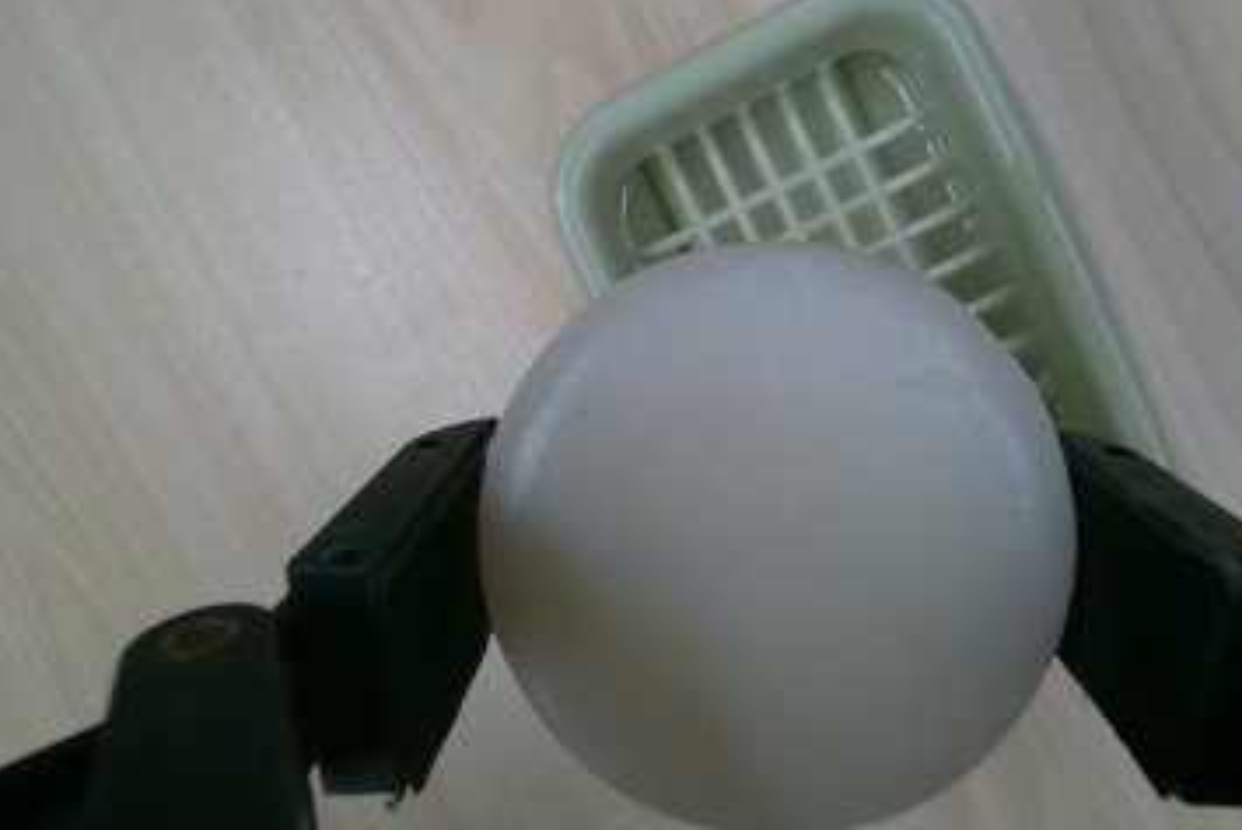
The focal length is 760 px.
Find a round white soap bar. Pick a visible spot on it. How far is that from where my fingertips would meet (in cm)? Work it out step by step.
Where the fingertips would meet: pixel (744, 453), depth ≈ 11.2 cm
Round white soap bar: pixel (774, 506), depth ≈ 7.6 cm
Ahead = object depth − fingertip depth = 7.6 − 11.2 = -3.6 cm
Right of the fingertips ≈ 0.0 cm
Down from the fingertips ≈ 0.3 cm
Distance = √(ahead² + right² + down²) = √((-3.6)² + 0.0² + 0.3²) = 3.6 cm
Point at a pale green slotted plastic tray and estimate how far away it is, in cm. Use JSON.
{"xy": [830, 131], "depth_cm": 14.7}
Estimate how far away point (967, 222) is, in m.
0.15
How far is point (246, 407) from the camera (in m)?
0.18
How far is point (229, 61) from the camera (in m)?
0.18
